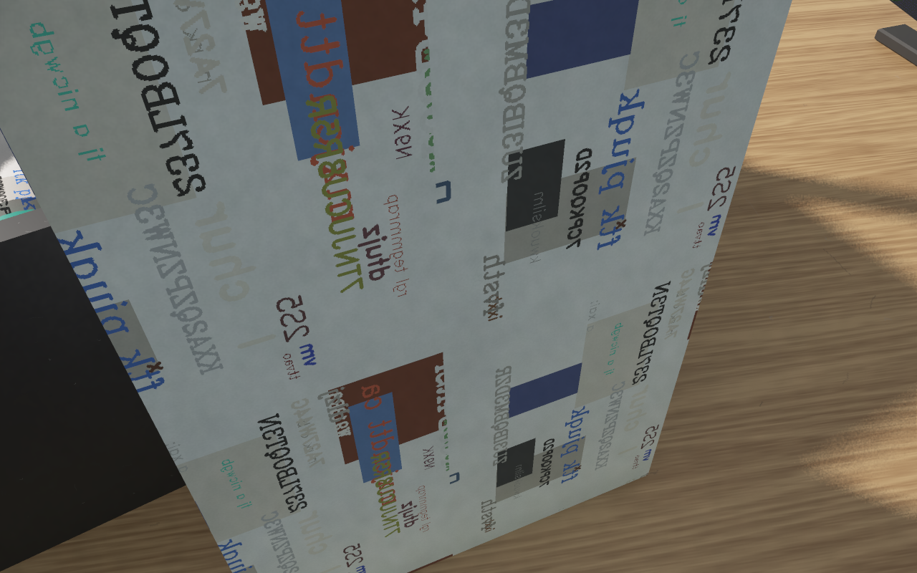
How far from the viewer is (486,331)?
245mm

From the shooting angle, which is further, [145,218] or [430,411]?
[430,411]

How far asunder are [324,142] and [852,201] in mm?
470

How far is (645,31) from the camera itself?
0.190 metres

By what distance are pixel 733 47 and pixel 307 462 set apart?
18.5 cm

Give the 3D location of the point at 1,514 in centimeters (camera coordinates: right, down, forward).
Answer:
(-19.9, 9.9, 32.4)

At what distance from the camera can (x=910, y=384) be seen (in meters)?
0.412

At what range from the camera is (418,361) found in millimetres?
241

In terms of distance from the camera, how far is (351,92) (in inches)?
6.62

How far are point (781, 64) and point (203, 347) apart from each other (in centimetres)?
62.5

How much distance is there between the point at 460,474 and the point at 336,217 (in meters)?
0.147

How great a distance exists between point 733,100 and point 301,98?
12.9cm

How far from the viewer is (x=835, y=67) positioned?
660 mm

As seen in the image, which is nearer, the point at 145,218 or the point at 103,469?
the point at 145,218

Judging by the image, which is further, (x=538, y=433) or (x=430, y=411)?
(x=538, y=433)

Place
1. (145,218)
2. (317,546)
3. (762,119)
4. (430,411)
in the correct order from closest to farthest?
1. (145,218)
2. (430,411)
3. (317,546)
4. (762,119)

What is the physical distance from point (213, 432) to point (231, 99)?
0.360 ft

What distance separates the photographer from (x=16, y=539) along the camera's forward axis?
33.8cm

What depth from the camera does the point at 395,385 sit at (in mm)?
245

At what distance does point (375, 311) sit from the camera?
0.218 m

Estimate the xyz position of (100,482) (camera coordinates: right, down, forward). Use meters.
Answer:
(-0.165, 0.090, 0.343)

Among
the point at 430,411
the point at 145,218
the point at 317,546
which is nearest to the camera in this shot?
the point at 145,218

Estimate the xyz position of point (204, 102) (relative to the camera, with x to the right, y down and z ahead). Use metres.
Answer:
(-0.053, -0.039, 0.156)
